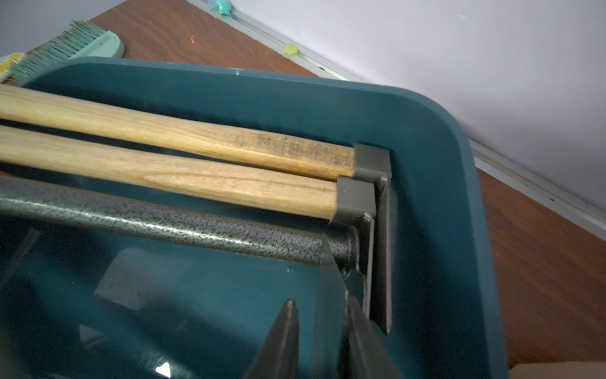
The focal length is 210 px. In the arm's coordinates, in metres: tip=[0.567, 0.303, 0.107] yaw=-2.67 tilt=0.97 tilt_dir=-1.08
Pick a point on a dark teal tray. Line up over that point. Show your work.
Dark teal tray: pixel (445, 341)
Where the gripper would land: (323, 316)
Gap right in the image ≈ 0.067 m
Gap up in the image ≈ -0.012 m
Image right, in the arm's axes = (cos(yaw), sin(yaw)) = (cos(-2.67), sin(-2.67)) = (-0.891, -0.454)
Image up, in the arm's axes = (-sin(yaw), cos(yaw)) = (0.454, -0.891)
Move = gap right × image right + gap up × image up = 0.067 × (-0.891, -0.454) + (-0.012) × (0.454, -0.891) = (-0.065, -0.020) m
Goal = tip + move = (0.567, 0.303) + (-0.065, -0.020) = (0.502, 0.283) m
Length of the move = √((-0.065)² + (-0.020)²) = 0.068 m
Lined up already (within 0.02 m)? 0.068 ≥ 0.02, so no
